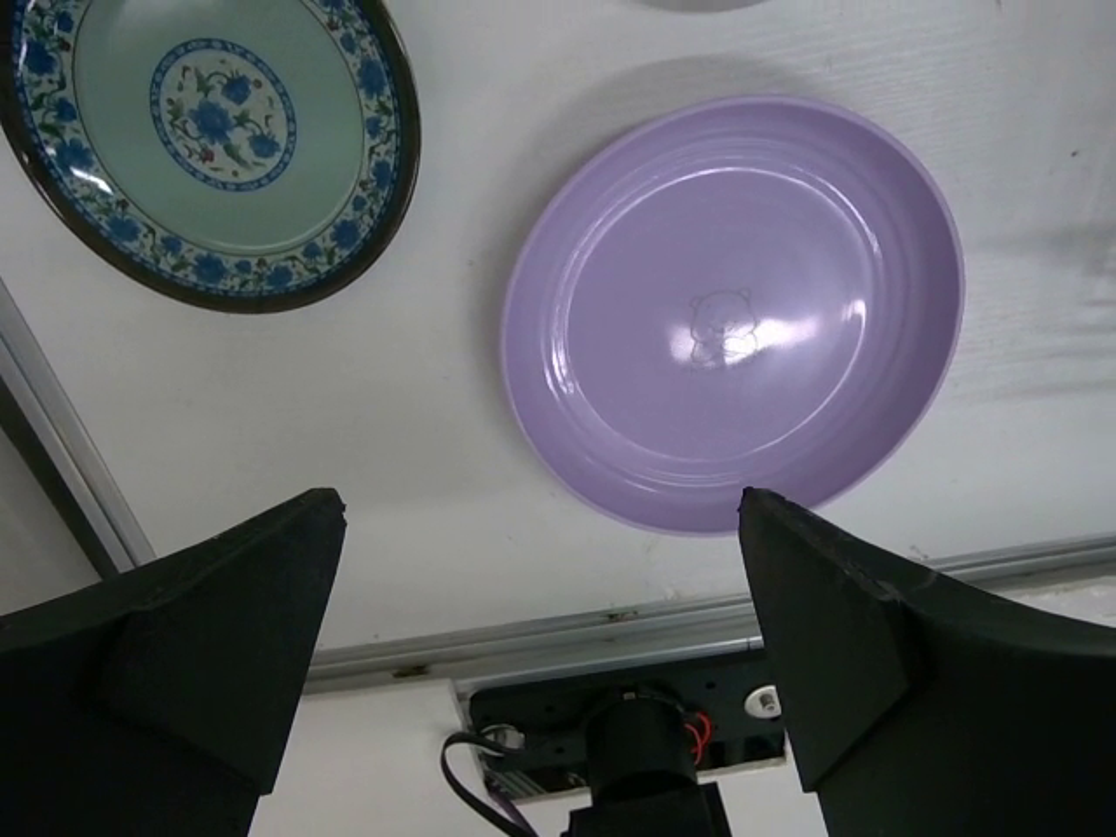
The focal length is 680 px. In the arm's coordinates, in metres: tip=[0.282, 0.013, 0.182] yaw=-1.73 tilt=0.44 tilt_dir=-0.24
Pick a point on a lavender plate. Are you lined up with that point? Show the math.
Lavender plate: at (738, 295)
Spot straight below the gripper: (535, 308)
Error right in the image ≈ 0.089 m
Error up in the image ≈ -0.001 m
Image right, in the arm's axes = (cos(yaw), sin(yaw)) = (cos(-1.73), sin(-1.73)) = (-0.159, -0.987)
Image up, in the arm's axes = (-sin(yaw), cos(yaw)) = (0.987, -0.159)
Move = error right · image right + error up · image up = 0.089 · (-0.159, -0.987) + (-0.001) · (0.987, -0.159) = (-0.015, -0.088) m
Target = tip + move = (0.282, 0.013) + (-0.015, -0.088) = (0.267, -0.075) m
Distance to move = √((-0.015)² + (-0.088)²) = 0.089 m
Lined up (within 0.02 m)? 0.089 ≥ 0.02, so no
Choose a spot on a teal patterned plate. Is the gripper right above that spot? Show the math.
Teal patterned plate: at (227, 147)
Spot straight below the gripper: (535, 308)
Error right in the image ≈ -0.118 m
Error up in the image ≈ 0.064 m
Image right, in the arm's axes = (cos(yaw), sin(yaw)) = (cos(-1.73), sin(-1.73)) = (-0.159, -0.987)
Image up, in the arm's axes = (-sin(yaw), cos(yaw)) = (0.987, -0.159)
Move = error right · image right + error up · image up = -0.118 · (-0.159, -0.987) + 0.064 · (0.987, -0.159) = (0.082, 0.106) m
Target = tip + move = (0.282, 0.013) + (0.082, 0.106) = (0.364, 0.119) m
Distance to move = √(0.082² + 0.106²) = 0.134 m
Lined up (within 0.02 m)? 0.134 ≥ 0.02, so no
